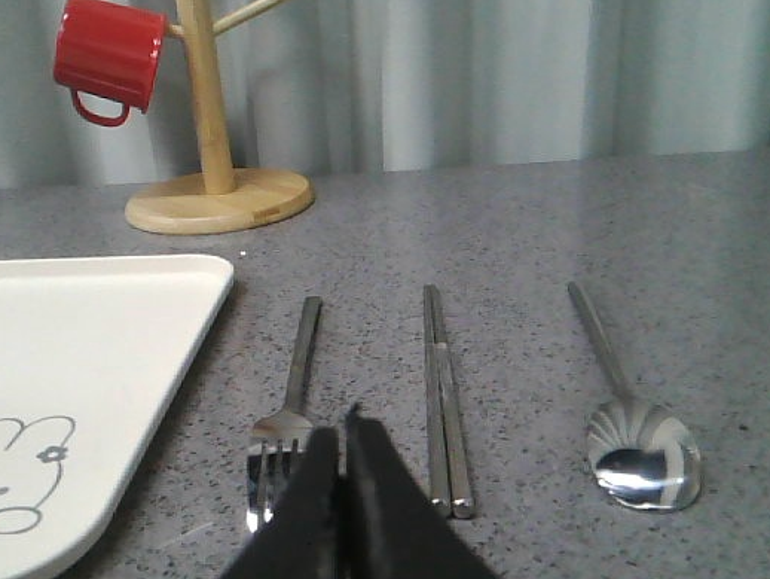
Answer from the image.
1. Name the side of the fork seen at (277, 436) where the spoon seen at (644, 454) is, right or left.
right
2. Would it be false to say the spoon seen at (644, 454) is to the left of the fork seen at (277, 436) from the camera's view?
yes
